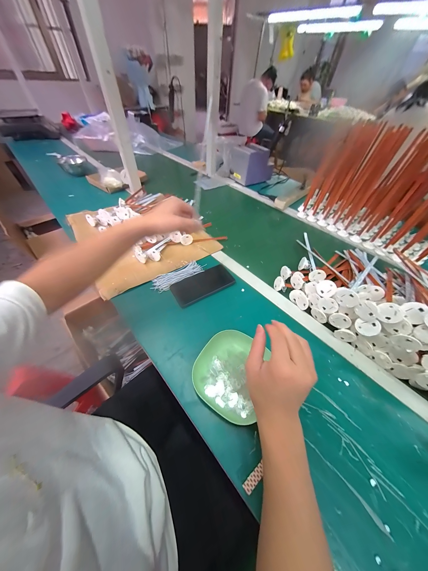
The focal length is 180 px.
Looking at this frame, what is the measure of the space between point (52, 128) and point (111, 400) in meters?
1.642

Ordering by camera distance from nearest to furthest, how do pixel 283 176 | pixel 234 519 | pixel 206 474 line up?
pixel 234 519 < pixel 206 474 < pixel 283 176

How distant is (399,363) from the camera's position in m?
0.350

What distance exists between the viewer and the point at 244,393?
326 mm

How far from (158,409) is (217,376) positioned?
378mm

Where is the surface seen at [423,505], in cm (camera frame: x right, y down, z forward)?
(28.8, 30.2, 25.2)

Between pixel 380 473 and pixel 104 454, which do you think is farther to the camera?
pixel 104 454

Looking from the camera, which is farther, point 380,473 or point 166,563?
point 166,563

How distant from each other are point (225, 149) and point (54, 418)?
3.664 ft

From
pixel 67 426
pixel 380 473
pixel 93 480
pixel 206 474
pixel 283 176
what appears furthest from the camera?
pixel 283 176

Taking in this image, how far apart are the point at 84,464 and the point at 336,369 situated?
0.488m

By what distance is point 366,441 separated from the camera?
0.296 m

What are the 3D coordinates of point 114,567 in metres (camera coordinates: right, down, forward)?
(-0.122, 0.347, 0.225)

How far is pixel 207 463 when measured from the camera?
547 mm

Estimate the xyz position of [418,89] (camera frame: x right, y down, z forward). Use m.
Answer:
(1.709, -1.633, 1.527)

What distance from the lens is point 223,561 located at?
371mm

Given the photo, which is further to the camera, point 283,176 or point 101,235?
point 283,176

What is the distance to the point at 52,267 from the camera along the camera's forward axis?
1.005ft

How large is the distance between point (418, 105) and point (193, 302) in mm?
2572

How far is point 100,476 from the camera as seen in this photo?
317 mm

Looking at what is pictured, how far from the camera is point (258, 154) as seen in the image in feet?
2.727

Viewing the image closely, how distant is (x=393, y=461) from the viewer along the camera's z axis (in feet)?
0.924

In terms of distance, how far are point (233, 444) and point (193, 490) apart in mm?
391
